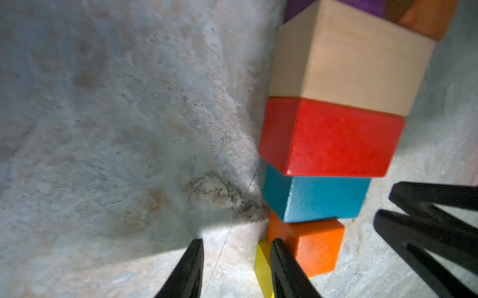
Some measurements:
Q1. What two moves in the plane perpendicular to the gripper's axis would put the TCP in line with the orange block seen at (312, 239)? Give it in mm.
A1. right: 38 mm and up: 15 mm

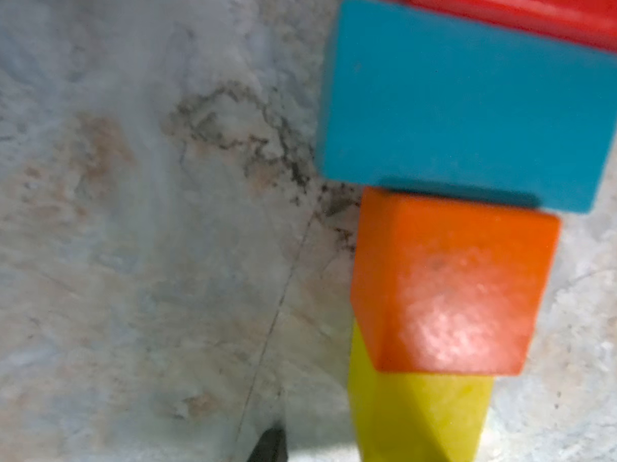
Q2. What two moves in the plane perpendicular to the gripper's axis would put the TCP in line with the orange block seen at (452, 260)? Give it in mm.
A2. right: 18 mm and up: 61 mm

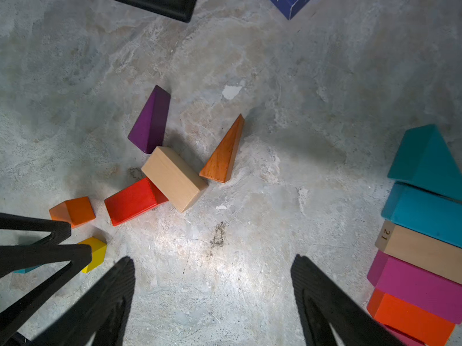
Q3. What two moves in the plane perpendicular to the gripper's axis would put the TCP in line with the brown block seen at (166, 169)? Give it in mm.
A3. left: 43 mm and up: 6 mm

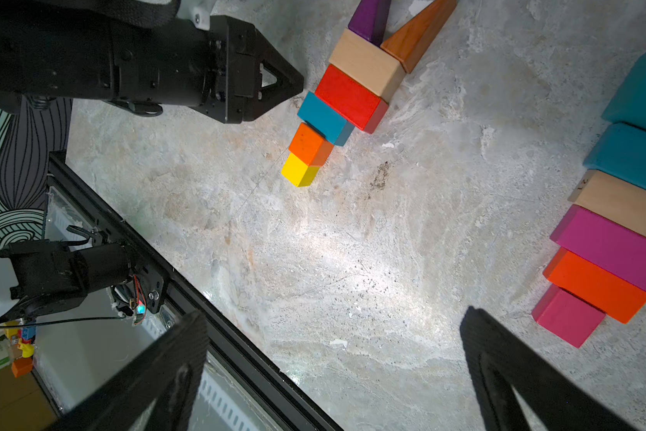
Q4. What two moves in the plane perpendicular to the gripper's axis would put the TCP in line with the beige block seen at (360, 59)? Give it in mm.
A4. right: 24 mm and up: 86 mm

